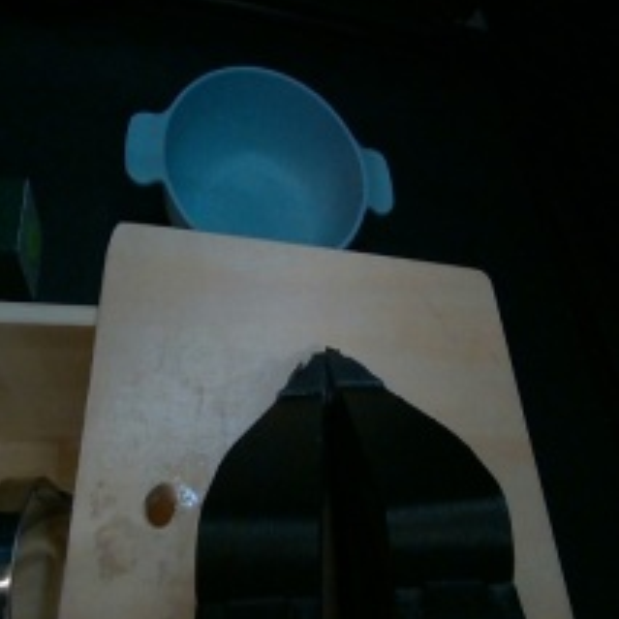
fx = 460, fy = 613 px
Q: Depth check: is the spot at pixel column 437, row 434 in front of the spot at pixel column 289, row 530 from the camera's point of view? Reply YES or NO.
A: NO.
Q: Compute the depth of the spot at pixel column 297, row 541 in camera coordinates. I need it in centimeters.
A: Approx. 7.0 cm.
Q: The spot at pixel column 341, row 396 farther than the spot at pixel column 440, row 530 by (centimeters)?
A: Approx. 4.0 cm.
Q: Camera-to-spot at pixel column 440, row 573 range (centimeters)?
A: Approx. 7.1 cm.
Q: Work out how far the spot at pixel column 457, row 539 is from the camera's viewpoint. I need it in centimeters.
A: Approx. 7.1 cm.
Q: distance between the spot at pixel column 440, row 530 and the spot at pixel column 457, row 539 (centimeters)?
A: Approx. 0.3 cm.
